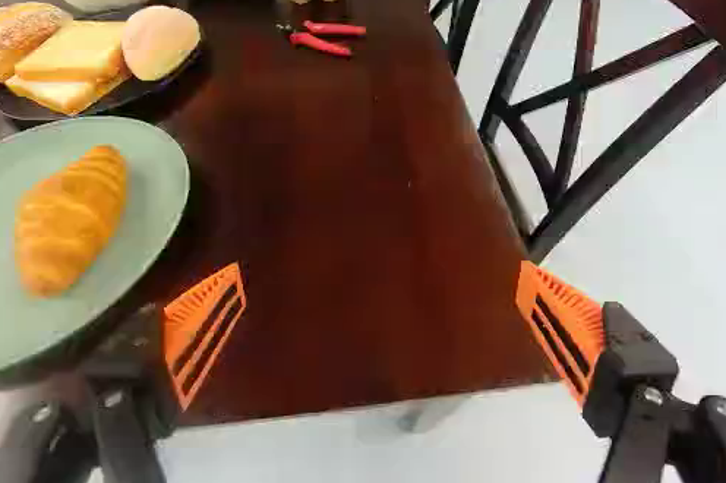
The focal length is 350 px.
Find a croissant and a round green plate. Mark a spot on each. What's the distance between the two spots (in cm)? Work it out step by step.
Croissant: at (70, 224), depth: about 25.6 cm
Round green plate: at (144, 265), depth: about 25.5 cm
Offset across the image: about 6.4 cm
Depth offset = 25.6 - 25.5 = 0.1 cm
Distance = sqrt(offset across the image^2 + depth offset^2) = sqrt(6.4^2 + 0.1^2) = 6.4 cm
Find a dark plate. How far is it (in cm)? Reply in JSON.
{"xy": [135, 92], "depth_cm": 39.0}
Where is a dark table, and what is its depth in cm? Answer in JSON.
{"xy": [335, 192], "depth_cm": 31.8}
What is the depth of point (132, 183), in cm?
31.1
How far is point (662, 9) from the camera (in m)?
2.062
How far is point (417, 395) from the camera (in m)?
0.219
